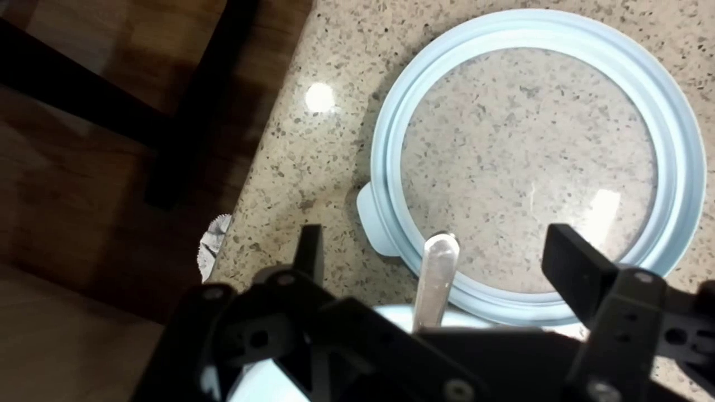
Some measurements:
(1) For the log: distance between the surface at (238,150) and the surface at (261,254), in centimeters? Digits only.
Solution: 98
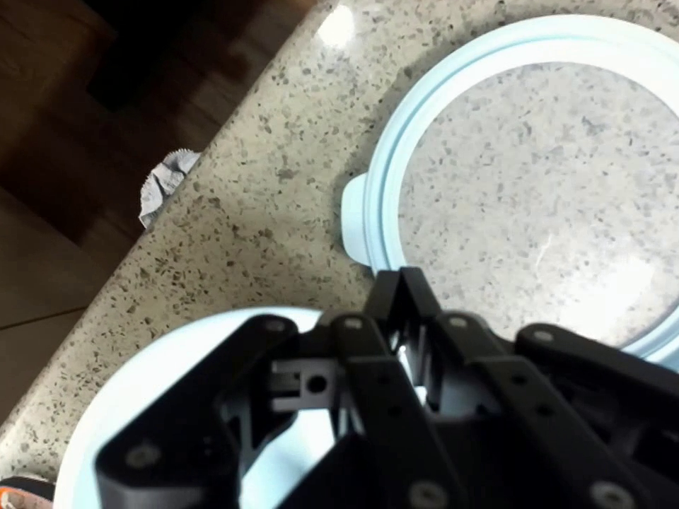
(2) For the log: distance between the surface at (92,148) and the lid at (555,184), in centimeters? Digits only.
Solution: 112
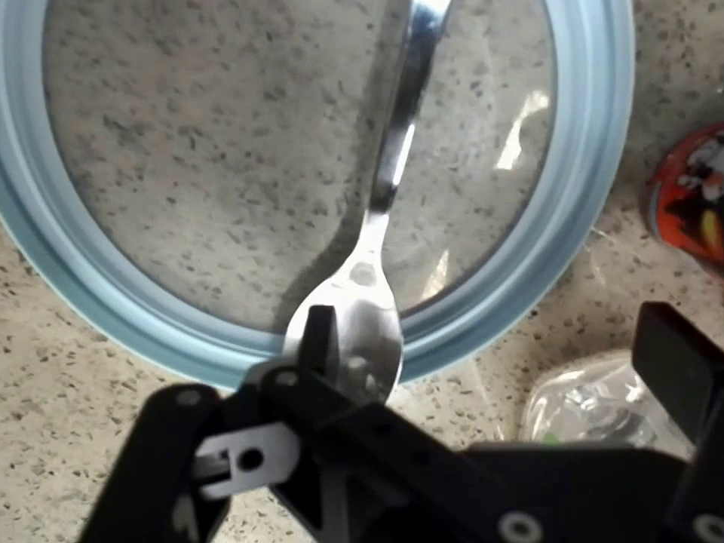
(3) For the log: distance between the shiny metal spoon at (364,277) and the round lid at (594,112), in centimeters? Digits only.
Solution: 9
